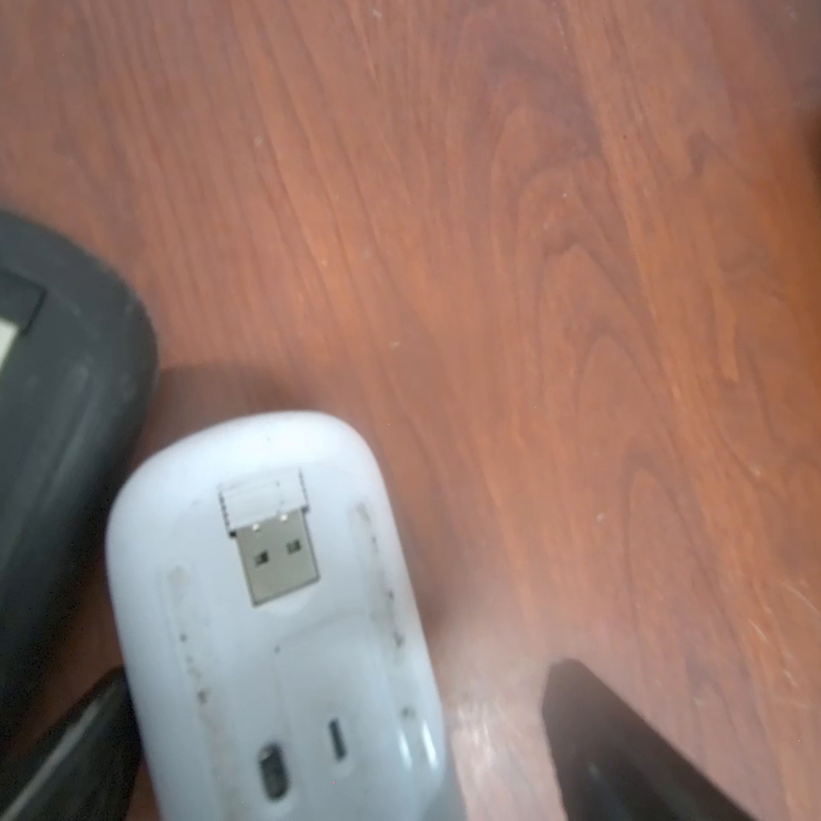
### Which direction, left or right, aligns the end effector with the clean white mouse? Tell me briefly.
Hmm, left.

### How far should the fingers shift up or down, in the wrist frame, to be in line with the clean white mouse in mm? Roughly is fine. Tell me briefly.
A correction of 19 mm up.

